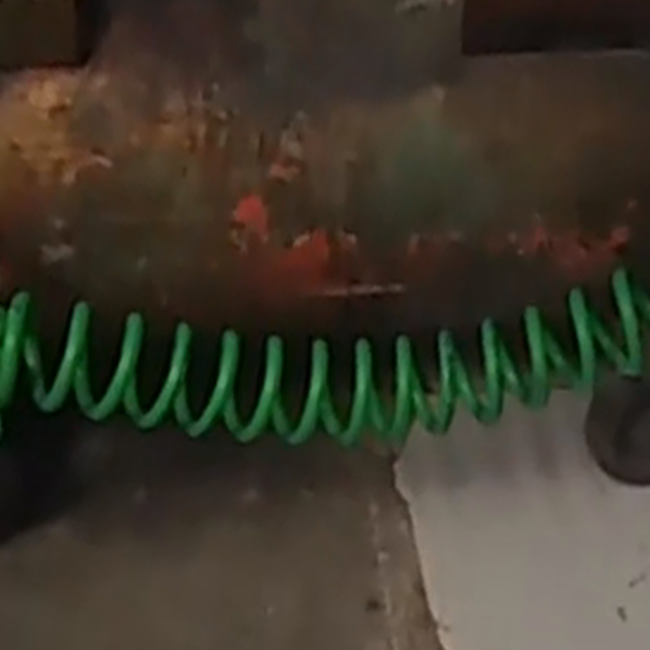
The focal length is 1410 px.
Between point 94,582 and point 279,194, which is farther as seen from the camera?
point 94,582

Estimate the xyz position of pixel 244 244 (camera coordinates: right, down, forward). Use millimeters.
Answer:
(-43, -42, 773)

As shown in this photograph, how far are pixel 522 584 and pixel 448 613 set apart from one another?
5.0 centimetres

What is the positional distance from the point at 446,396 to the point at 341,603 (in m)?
0.151

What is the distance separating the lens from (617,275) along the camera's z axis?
0.776 meters

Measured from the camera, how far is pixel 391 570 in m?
0.836

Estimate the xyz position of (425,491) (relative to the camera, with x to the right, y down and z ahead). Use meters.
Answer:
(0.062, 0.104, 0.872)

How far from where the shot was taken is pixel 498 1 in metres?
0.751

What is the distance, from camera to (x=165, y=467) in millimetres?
942

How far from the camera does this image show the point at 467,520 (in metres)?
0.853

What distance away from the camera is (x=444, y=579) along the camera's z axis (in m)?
0.819

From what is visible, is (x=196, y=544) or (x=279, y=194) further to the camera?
(x=196, y=544)

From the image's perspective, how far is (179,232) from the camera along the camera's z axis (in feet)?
2.525

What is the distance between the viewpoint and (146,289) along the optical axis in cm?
79.1

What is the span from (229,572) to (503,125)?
0.317m

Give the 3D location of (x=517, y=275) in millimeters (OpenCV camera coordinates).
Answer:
(109, -28, 798)

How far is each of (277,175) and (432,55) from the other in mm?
117

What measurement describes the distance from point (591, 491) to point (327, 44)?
1.031ft

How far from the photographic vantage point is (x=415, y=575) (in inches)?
32.76

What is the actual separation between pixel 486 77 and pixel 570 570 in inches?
11.49

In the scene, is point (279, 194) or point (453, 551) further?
point (453, 551)
